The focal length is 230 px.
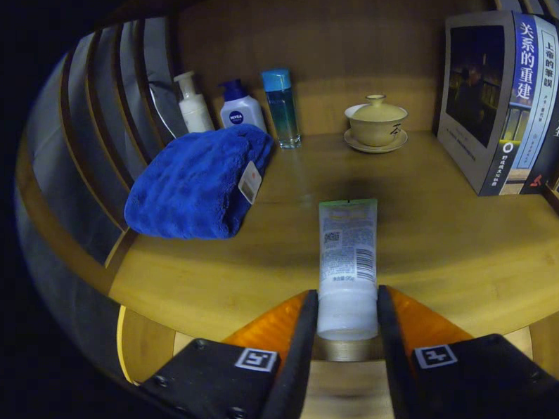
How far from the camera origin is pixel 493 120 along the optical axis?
145mm

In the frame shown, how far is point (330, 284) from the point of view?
0.129 metres

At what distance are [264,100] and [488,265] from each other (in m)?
0.401

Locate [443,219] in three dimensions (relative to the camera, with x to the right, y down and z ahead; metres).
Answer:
(0.160, 0.013, 0.186)

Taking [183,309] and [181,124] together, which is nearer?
[183,309]

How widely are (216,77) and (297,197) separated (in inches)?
11.17

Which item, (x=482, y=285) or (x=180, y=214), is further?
(x=180, y=214)

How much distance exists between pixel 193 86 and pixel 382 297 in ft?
1.343

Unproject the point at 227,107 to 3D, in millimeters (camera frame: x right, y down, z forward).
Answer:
(-90, -172, 316)

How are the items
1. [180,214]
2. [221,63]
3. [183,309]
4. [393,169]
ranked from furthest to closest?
1. [221,63]
2. [393,169]
3. [180,214]
4. [183,309]

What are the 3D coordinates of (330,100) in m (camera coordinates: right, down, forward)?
(0.071, -0.202, 0.329)

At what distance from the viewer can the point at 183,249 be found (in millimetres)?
249

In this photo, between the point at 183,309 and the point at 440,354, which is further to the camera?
the point at 183,309

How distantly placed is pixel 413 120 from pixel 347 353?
39.6 centimetres

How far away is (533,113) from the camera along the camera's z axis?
9.7 cm

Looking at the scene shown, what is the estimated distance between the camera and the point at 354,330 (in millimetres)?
105

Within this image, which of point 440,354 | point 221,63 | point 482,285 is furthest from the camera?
point 221,63

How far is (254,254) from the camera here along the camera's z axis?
0.222 meters

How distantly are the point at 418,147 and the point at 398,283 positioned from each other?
25.0 centimetres

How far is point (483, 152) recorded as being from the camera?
0.580ft

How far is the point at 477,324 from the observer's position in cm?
10.4

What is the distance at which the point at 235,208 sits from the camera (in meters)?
0.249

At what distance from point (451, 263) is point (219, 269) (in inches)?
8.44
